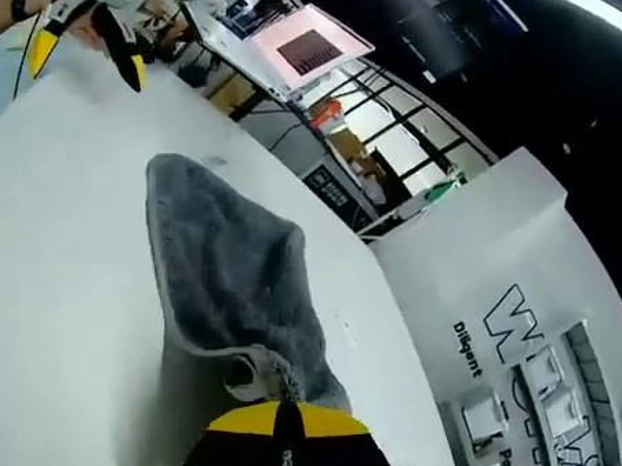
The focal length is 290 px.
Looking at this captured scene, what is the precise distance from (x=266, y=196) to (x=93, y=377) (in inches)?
18.18

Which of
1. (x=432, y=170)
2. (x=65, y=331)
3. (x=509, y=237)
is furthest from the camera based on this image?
(x=432, y=170)

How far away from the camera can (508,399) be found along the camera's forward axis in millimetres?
1661

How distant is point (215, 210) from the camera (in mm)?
348

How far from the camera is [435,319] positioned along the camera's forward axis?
228.2cm

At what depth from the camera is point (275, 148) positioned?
205.2cm

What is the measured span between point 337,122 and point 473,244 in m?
1.709

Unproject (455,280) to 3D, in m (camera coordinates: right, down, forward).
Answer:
(1.286, 0.388, 2.326)

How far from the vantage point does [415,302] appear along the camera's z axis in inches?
95.74

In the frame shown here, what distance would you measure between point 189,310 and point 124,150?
20.3 cm

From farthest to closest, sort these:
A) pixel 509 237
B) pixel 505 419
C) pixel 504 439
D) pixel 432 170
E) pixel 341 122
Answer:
pixel 432 170 > pixel 341 122 > pixel 509 237 > pixel 504 439 > pixel 505 419

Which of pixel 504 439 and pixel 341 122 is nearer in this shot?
pixel 504 439

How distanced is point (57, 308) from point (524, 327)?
272.3 cm

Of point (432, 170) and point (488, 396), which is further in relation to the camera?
point (432, 170)

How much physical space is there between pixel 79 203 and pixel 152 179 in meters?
0.105

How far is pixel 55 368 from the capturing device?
108 millimetres

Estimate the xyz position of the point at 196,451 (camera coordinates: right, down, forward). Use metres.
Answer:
(-0.032, 0.061, 0.060)

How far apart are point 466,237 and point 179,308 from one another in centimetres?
268.5

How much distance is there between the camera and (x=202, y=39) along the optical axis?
40.9 cm

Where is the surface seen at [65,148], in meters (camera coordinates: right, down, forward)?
(-0.231, -0.091, 0.197)

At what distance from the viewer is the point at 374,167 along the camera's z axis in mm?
3078

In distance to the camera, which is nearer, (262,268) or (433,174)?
(262,268)

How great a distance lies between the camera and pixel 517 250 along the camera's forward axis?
2.128m
